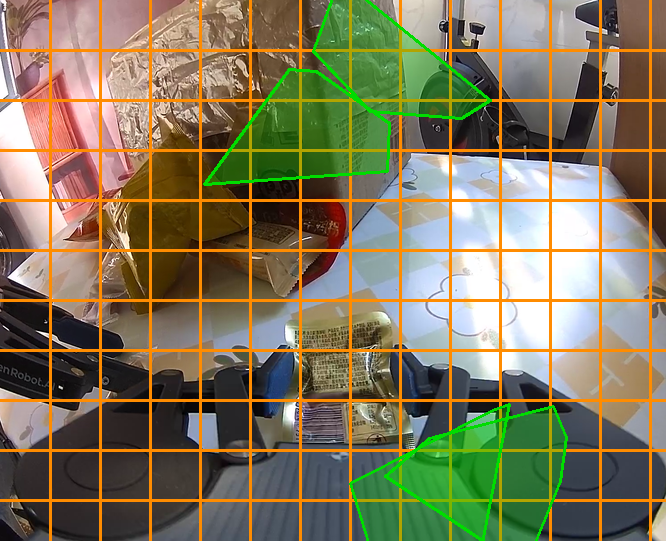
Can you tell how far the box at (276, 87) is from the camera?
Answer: 0.206 m from the camera.
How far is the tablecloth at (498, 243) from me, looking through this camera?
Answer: The depth is 0.235 m.
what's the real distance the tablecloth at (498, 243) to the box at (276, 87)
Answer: That's roughly 0.200 m.
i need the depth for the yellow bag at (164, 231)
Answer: Roughly 0.229 m from the viewpoint.
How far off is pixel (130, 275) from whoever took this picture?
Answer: Somewhere near 0.240 m.
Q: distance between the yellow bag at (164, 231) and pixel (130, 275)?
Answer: Around 0.052 m, point to point.
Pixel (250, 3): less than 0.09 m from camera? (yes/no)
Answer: No
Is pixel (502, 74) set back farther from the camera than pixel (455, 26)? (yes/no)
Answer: Yes
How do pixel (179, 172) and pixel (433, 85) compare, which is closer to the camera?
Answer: Pixel (179, 172), by the look of it.
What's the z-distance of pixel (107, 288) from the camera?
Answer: 0.249 m, roughly.
